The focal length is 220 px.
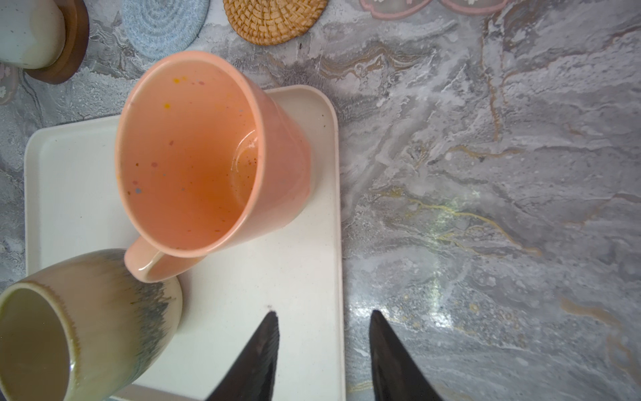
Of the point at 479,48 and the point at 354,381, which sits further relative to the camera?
the point at 354,381

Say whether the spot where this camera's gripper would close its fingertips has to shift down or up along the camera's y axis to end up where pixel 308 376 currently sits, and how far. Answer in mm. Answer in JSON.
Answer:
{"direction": "down", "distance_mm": 91}

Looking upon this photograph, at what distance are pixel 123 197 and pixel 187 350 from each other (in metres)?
0.18

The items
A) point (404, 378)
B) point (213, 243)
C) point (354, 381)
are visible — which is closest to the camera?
point (404, 378)

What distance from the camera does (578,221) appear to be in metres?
0.14

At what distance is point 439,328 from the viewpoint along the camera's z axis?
0.542 ft

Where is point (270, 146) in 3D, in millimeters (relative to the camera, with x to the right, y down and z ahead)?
(-23, -20, 99)

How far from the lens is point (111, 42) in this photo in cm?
25.2

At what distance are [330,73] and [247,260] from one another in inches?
6.60

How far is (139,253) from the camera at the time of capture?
0.411 feet

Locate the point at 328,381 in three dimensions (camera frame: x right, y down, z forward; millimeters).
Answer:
(5, 142, 183)

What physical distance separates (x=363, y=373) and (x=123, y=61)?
0.38 meters

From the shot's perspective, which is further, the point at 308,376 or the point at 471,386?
the point at 308,376

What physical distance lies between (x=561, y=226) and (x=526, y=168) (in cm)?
4.1

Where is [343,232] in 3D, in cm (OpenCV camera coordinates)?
(1.8, 2.8, 18.4)

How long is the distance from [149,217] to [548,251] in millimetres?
244

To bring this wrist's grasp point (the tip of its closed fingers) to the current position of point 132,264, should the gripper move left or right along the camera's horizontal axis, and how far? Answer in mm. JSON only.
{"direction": "left", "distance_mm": 105}

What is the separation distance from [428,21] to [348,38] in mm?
60

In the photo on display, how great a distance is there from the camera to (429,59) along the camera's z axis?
16.7cm

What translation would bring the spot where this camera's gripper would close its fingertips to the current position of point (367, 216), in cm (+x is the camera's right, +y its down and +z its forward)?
(3.7, -3.5, 8.4)

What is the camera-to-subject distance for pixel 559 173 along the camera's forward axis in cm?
14.7

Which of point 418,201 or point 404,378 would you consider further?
point 418,201

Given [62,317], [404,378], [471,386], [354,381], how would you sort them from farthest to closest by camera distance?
1. [354,381]
2. [471,386]
3. [62,317]
4. [404,378]

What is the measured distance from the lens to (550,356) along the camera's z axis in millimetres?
148

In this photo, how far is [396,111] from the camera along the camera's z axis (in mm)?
173

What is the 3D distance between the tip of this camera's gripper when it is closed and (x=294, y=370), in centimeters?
13.3

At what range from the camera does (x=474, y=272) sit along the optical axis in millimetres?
160
